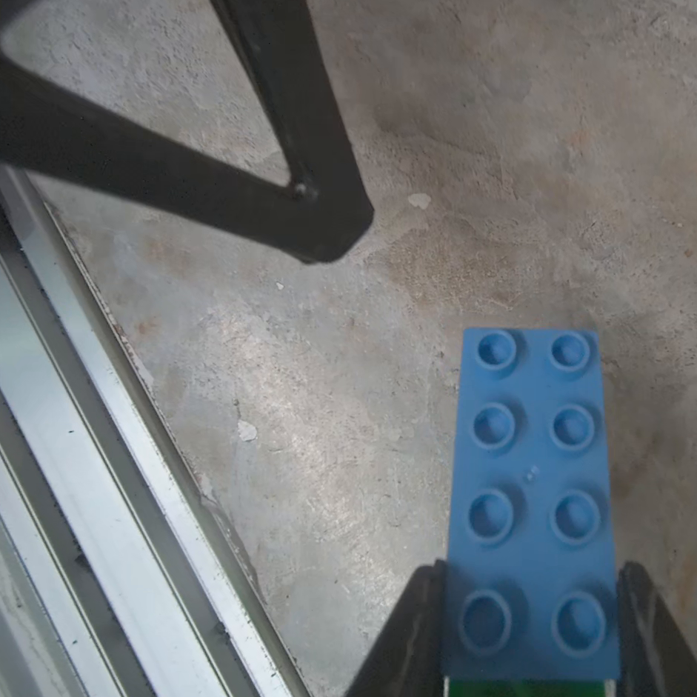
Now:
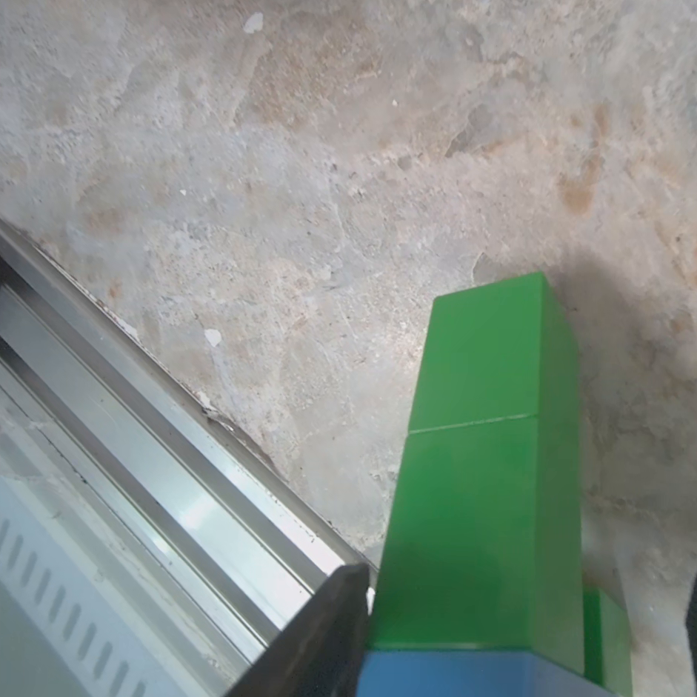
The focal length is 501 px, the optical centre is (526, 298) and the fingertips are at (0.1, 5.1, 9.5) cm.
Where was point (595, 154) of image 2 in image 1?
[643, 463]
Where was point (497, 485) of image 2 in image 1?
out of view
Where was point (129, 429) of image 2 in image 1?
[89, 472]
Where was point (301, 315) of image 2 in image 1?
[354, 457]
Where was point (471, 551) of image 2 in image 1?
out of view
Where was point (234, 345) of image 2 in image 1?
[267, 450]
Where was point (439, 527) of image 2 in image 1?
out of view
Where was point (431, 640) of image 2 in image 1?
out of view
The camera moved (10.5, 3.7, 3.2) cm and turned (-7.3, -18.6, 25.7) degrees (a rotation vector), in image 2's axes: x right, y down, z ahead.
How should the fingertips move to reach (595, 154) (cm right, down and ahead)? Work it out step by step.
Same point in image 1: (643, 463)
Lens distortion: small
Without the rotation = (643, 463) rotated by (7.3, 18.6, -25.7) degrees = (882, 303)
Shift in x = 882 - 595 = 287 px
Pixels from centre = 882 - 526 = 356 px
Depth = (focal length * move right - pixels from centre * move ahead) / shift = (501 * 10.5 - 356 * 3.2) / 287 = (5260.5 - 1139.2) / 287 = 4121.3 / 287 = 14.4 cm
Right of the camera ~ 2.0 cm
Down from the camera ~ -3.9 cm
Offset = (right, down, depth) - fingertips = (2.0, -3.9, 14.4) - (0.1, 5.1, 9.5) = (1.9, -9.0, 4.9) cm
Between the fingers? no
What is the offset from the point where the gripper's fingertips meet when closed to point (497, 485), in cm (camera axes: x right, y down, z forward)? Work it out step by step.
Same point in image 1: out of view, so can't triangulate
Depth by eye ~ 9.9 cm
Right of the camera ~ -0.6 cm
Down from the camera ~ 3.5 cm
Offset = (right, down, depth) - fingertips = (-0.6, 3.5, 9.9) - (0.1, 5.1, 9.5) = (-0.7, -1.6, 0.4) cm
Between the fingers? maybe
